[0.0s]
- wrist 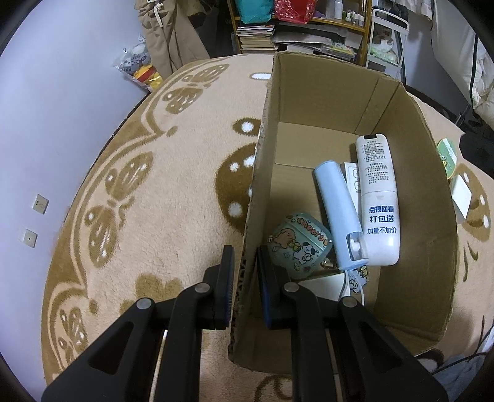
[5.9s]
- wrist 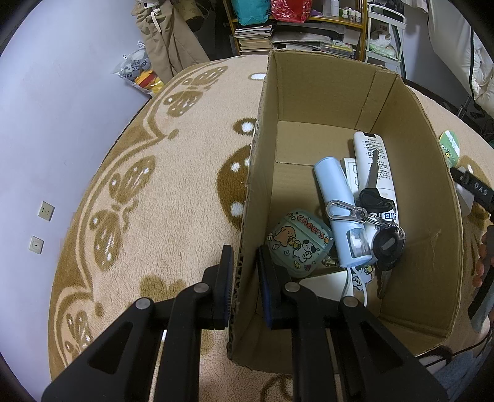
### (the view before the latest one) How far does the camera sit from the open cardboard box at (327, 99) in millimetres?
The depth is 180 mm.

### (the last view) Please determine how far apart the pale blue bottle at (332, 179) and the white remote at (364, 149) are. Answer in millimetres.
Close to 56 mm.

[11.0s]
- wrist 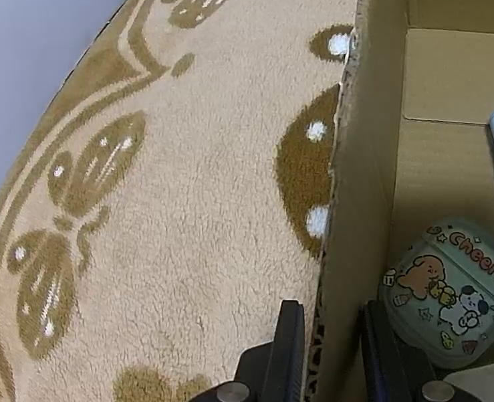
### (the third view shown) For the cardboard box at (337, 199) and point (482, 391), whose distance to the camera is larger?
Point (482, 391), I'd say.

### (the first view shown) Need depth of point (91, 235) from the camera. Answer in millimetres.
Roughly 228 mm from the viewpoint.

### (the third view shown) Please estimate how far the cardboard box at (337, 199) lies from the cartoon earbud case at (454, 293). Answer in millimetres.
About 82 mm, straight-line.

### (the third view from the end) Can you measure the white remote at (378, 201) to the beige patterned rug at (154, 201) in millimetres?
Roughly 253 mm in a straight line.

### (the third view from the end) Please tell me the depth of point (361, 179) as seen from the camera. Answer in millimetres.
Roughly 169 mm from the viewpoint.

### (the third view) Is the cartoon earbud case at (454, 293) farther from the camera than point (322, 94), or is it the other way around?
Point (322, 94) sits farther back.

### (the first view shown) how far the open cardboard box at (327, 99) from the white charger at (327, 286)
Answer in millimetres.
About 195 mm, straight-line.

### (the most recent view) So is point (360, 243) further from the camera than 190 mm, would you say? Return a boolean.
False

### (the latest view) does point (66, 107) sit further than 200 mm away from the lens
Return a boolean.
True

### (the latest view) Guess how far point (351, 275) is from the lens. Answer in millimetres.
Looks like 103 mm.

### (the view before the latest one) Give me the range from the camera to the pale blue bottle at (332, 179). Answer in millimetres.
168 mm from the camera.

